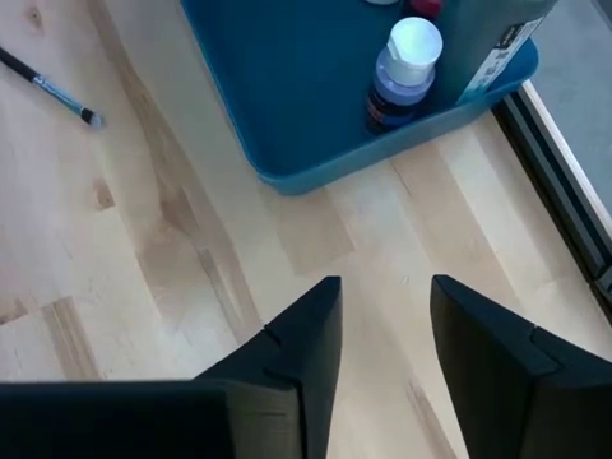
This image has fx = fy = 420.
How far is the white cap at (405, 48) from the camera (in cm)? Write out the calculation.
Physical size ≈ 2.5 cm
Edge pixels: (389, 40), (434, 62)
Apparent size = √((434 - 389)² + (62 - 40)²) = 50 px
Distance from the camera = focal length · physical size / apparent size = 420 · 2.5 / 50 = 21.0 cm
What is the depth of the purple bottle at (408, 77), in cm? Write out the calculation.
Physical size ≈ 3.1 cm
Edge pixels: (375, 69), (431, 83)
Apparent size = √((431 - 375)² + (83 - 69)²) = 58 px
Distance from the camera = focal length · physical size / apparent size = 420 · 3.1 / 58 = 22.4 cm
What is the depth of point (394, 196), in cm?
29.3
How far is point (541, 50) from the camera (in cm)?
131.0
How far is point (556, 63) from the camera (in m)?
1.308
